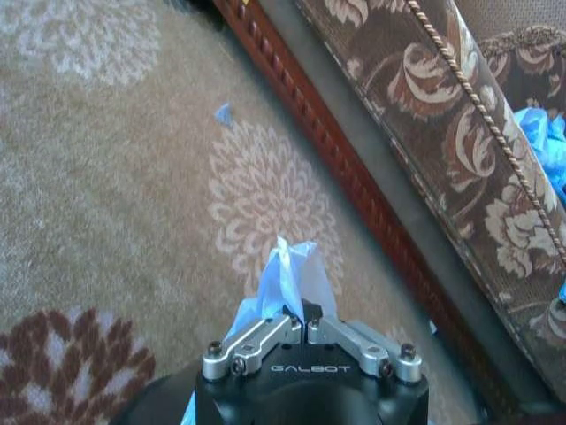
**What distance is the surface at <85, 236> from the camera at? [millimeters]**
411 millimeters

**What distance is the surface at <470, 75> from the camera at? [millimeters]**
586 millimeters

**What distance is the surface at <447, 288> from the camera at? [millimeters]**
875 millimeters

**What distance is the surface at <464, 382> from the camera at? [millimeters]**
1135 millimeters

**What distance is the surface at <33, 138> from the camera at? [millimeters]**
407 millimeters

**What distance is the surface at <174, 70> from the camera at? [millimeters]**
652 millimeters

